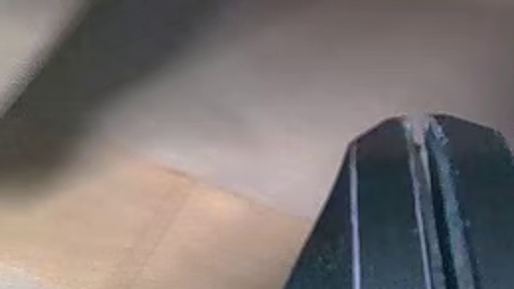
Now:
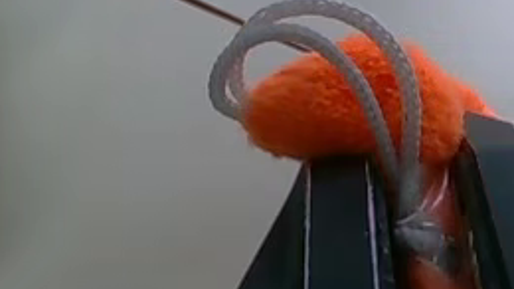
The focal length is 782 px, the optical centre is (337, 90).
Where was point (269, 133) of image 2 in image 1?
moved
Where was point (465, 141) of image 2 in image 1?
on the gripper
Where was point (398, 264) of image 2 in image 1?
on the gripper
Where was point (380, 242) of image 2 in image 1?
on the gripper
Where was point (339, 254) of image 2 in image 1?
on the gripper
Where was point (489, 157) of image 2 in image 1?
on the gripper
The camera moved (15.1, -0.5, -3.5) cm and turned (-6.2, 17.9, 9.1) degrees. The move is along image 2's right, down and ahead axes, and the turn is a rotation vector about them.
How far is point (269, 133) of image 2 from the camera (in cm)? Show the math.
In image 1: it moved, so can't triangulate
Depth by eye ~ 8.5 cm
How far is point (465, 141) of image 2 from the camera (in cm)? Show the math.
In image 1: it moves with the camera, so can't triangulate
Depth by eye ~ 8.3 cm
